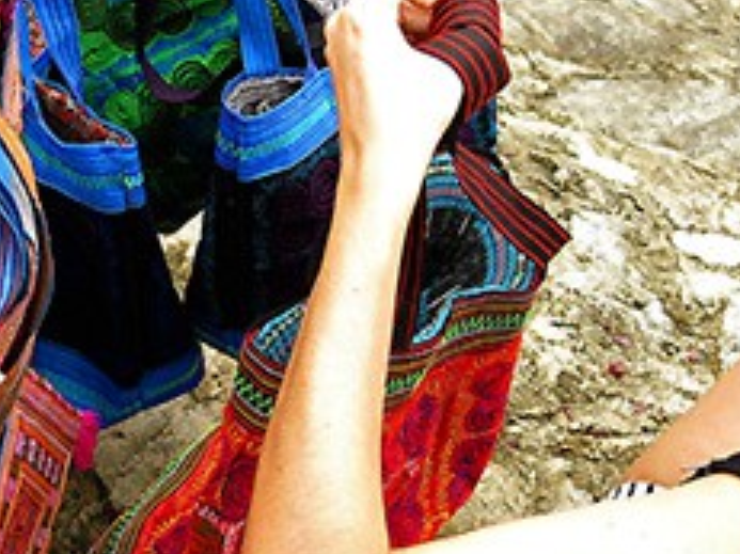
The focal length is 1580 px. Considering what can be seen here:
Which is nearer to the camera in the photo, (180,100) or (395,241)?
(395,241)

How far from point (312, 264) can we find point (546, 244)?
1.04 ft

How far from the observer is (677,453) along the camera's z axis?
2358 millimetres

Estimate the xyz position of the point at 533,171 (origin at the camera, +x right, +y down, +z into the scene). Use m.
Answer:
(0.37, -0.24, 3.60)

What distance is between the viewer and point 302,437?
1.67 metres

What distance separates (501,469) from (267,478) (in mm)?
1255

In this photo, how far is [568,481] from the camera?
291 centimetres

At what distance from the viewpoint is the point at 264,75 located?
6.82 ft

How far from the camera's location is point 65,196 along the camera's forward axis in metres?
2.04

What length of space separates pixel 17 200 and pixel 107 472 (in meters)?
1.21

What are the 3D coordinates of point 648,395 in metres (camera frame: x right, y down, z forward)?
(0.54, 0.23, 3.12)

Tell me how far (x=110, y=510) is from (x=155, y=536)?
0.63 metres

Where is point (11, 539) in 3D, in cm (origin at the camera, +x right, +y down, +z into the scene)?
(-47, 34, 208)

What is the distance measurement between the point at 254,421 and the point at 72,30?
22.9 inches

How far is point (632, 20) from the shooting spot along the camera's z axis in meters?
4.31

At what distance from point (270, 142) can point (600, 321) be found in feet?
4.63

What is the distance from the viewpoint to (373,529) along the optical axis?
1640 millimetres

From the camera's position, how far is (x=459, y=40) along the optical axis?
6.07ft

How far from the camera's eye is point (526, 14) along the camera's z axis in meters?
4.22

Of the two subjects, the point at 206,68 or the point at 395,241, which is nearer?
the point at 395,241
